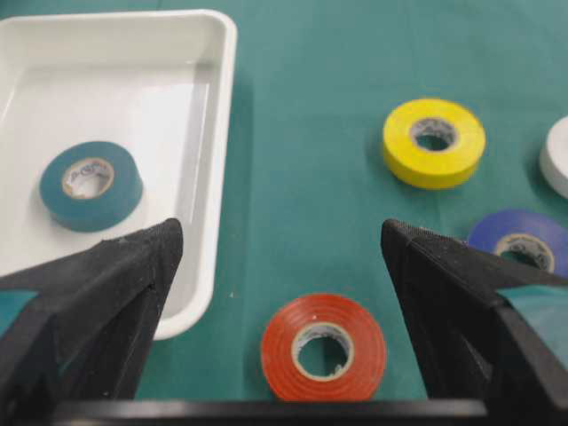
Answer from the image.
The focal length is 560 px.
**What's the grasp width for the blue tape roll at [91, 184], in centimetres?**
about 6.8cm

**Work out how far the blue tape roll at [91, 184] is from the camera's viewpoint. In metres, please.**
about 0.430m

